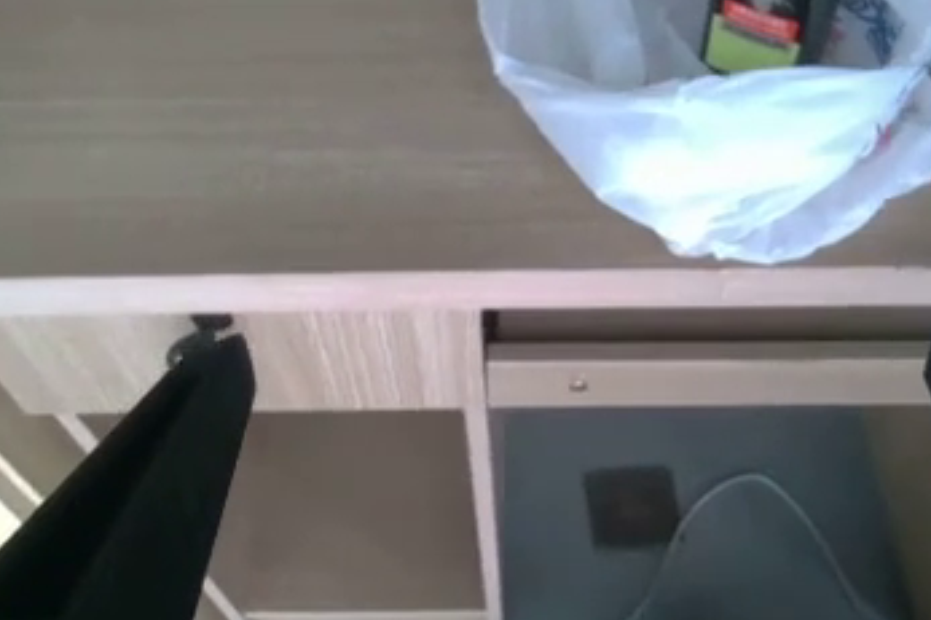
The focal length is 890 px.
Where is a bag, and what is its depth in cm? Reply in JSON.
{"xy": [752, 162], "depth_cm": 37.6}
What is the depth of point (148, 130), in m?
0.475
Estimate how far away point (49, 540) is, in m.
0.089
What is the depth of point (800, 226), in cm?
39.6
